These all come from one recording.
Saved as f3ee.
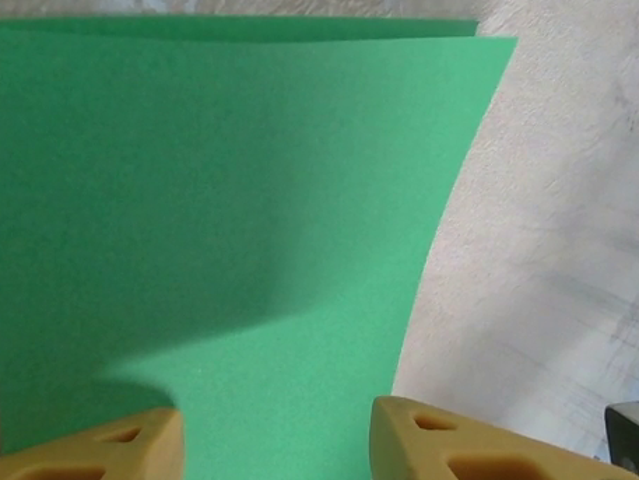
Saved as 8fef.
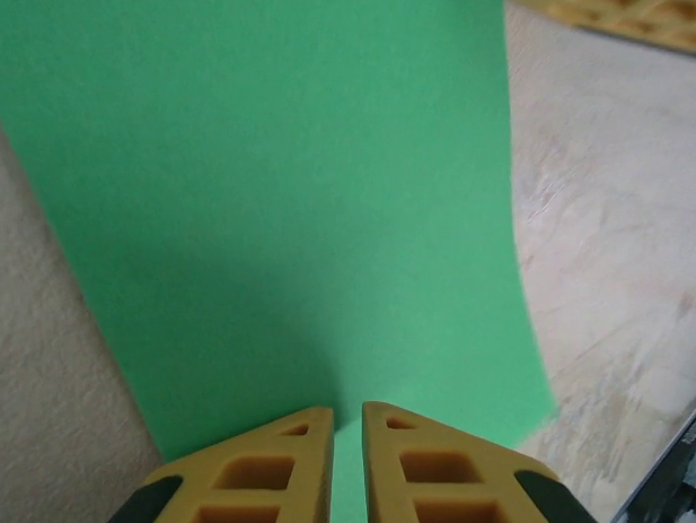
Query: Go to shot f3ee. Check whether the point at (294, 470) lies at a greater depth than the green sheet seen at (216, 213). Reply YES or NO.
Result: YES
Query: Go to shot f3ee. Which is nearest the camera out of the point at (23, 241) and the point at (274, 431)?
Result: The closer one is the point at (23, 241).
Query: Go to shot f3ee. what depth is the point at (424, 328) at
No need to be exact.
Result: The depth is 15 cm.
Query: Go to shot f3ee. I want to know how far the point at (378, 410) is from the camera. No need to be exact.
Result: Close to 9 cm.
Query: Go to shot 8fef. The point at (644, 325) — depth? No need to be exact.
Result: Estimated at 22 cm.
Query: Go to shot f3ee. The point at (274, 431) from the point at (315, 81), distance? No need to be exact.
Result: About 7 cm apart.
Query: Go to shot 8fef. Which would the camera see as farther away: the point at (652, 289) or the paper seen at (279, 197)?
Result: The point at (652, 289) is the farther one.
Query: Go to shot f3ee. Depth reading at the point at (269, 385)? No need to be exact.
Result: 11 cm, roughly.
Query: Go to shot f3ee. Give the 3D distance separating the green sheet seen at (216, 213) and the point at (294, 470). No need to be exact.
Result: It comes to 8 cm.
